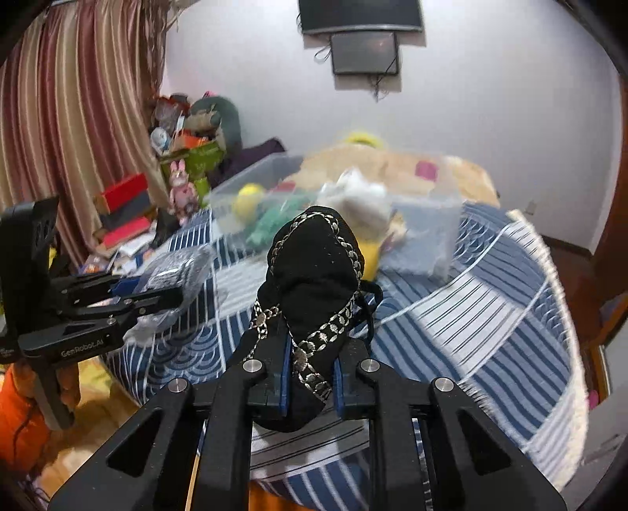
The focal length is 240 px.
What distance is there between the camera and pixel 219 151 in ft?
5.112

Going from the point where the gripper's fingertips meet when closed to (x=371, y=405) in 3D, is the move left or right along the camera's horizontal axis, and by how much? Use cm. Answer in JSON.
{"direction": "right", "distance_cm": 1.9}

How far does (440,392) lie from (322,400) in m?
0.046

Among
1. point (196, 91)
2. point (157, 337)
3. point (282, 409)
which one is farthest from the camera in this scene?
point (196, 91)

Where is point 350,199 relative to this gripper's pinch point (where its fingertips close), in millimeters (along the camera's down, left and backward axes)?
(-83, -32, -46)

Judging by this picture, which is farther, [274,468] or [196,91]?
[196,91]

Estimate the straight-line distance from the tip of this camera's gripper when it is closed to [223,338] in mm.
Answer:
92

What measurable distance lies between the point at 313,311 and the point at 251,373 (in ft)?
0.122

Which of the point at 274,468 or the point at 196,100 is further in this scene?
the point at 196,100

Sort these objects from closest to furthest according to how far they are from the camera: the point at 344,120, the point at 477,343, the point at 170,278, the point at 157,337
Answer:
1. the point at 477,343
2. the point at 170,278
3. the point at 157,337
4. the point at 344,120

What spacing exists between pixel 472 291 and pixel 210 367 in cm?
22.0

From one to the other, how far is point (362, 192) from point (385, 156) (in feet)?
2.184

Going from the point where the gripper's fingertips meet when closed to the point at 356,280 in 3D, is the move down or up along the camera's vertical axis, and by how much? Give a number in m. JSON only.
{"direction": "up", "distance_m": 0.028}

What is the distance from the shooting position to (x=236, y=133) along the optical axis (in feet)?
5.116

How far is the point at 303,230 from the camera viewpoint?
11.3 cm

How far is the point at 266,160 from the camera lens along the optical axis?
34.5 centimetres

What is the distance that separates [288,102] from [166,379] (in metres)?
1.714

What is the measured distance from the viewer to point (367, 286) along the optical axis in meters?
0.163

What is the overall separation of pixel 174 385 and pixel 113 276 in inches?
6.58

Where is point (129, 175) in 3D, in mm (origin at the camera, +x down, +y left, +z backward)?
(-646, 1336, -1391)

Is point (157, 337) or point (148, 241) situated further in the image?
point (148, 241)

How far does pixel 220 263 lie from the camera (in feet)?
0.894

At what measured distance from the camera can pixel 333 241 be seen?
0.361ft

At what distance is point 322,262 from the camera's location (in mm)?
105

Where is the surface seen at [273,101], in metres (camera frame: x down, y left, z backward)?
(-1.116, 0.230, -1.424)

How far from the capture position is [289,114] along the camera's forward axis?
145.8cm

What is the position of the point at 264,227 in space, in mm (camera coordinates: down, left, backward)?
(-33, 40, -232)
